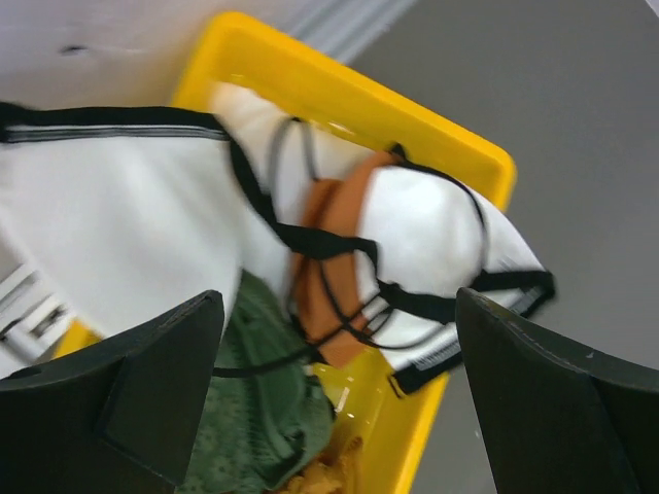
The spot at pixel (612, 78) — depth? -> 16.5 inches
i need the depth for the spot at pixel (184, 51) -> 10.9 inches
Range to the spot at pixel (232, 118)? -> 11.6 inches
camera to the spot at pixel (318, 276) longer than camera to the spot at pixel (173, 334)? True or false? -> True
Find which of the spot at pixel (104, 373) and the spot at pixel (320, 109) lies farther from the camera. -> The spot at pixel (320, 109)
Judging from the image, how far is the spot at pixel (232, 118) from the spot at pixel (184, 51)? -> 2.1 inches
